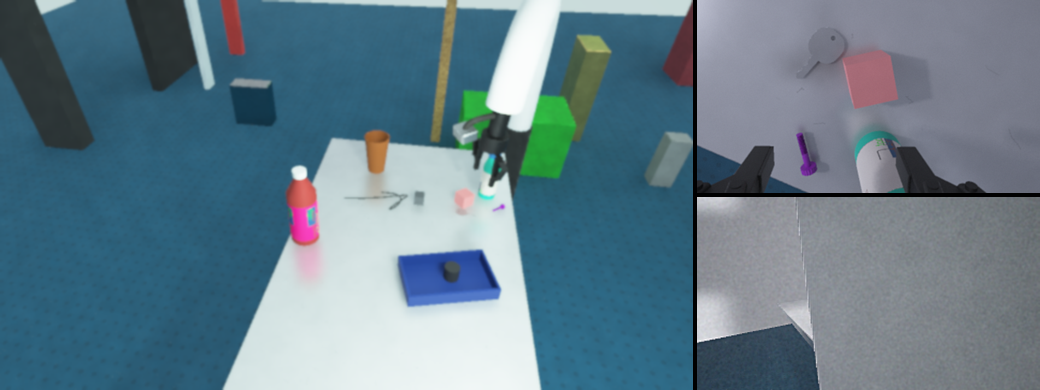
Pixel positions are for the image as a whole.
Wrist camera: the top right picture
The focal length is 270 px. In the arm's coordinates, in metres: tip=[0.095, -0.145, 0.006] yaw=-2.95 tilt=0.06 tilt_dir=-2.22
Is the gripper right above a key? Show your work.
Key: pixel (823, 49)
Where the gripper would land: (830, 96)
Error right in the image ≈ -0.006 m
Error up in the image ≈ 0.041 m
Image right, in the arm's axes = (cos(yaw), sin(yaw)) = (cos(-2.95), sin(-2.95)) = (-0.982, -0.190)
Image up, in the arm's axes = (-sin(yaw), cos(yaw)) = (0.190, -0.982)
Move = error right * image right + error up * image up = -0.006 * (-0.982, -0.190) + 0.041 * (0.190, -0.982) = (0.014, -0.039) m
Goal = tip + move = (0.095, -0.145) + (0.014, -0.039) = (0.109, -0.184) m
Distance to move = sqrt(0.014^2 + (-0.039)^2) = 0.041 m
Lined up (within 0.02 m)? 0.041 >= 0.02, so no
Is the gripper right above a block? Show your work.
Block: pixel (870, 79)
Where the gripper would land: (830, 96)
Error right in the image ≈ 0.028 m
Error up in the image ≈ 0.024 m
Image right, in the arm's axes = (cos(yaw), sin(yaw)) = (cos(-2.95), sin(-2.95)) = (-0.982, -0.190)
Image up, in the arm's axes = (-sin(yaw), cos(yaw)) = (0.190, -0.982)
Move = error right * image right + error up * image up = 0.028 * (-0.982, -0.190) + 0.024 * (0.190, -0.982) = (-0.023, -0.029) m
Goal = tip + move = (0.095, -0.145) + (-0.023, -0.029) = (0.072, -0.174) m
Distance to move = sqrt((-0.023)^2 + (-0.029)^2) = 0.037 m
Lined up (within 0.02 m)? 0.037 >= 0.02, so no
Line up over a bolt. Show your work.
Bolt: pixel (807, 164)
Where the gripper would land: (830, 96)
Error right in the image ≈ -0.020 m
Error up in the image ≈ -0.057 m
Image right, in the arm's axes = (cos(yaw), sin(yaw)) = (cos(-2.95), sin(-2.95)) = (-0.982, -0.190)
Image up, in the arm's axes = (-sin(yaw), cos(yaw)) = (0.190, -0.982)
Move = error right * image right + error up * image up = -0.020 * (-0.982, -0.190) + (-0.057) * (0.190, -0.982) = (0.009, 0.060) m
Goal = tip + move = (0.095, -0.145) + (0.009, 0.060) = (0.104, -0.085) m
Distance to move = sqrt(0.009^2 + 0.060^2) = 0.061 m
Lined up before the move (within 0.02 m)? 0.061 >= 0.02, so no
